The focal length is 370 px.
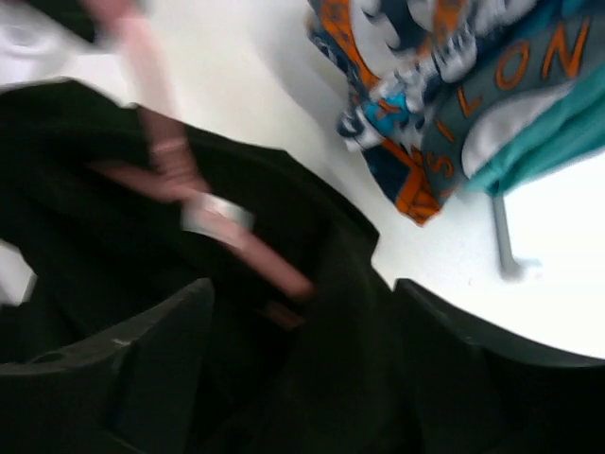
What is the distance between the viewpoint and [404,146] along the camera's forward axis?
0.853ft

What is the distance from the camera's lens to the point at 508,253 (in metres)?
0.387

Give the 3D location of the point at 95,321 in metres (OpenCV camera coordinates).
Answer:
(-0.162, 0.070, 0.281)

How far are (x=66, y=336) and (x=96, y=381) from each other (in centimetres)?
26.8

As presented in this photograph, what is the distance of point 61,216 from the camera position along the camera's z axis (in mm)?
295

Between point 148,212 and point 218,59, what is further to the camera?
point 218,59

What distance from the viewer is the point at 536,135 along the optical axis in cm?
26.5

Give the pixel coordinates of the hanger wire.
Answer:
(156, 151)

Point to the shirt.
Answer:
(321,378)

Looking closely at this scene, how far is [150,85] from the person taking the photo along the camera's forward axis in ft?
1.341

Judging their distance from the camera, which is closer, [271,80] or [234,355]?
[234,355]

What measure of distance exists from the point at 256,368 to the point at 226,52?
357 mm

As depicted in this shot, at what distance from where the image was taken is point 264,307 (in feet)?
1.091

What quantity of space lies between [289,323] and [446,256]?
0.180m

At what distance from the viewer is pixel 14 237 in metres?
0.294

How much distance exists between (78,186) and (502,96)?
0.987ft

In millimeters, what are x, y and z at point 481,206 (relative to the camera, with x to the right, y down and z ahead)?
(196, -26, 416)

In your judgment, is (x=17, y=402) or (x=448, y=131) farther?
(x=448, y=131)

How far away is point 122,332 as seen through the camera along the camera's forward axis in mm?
92
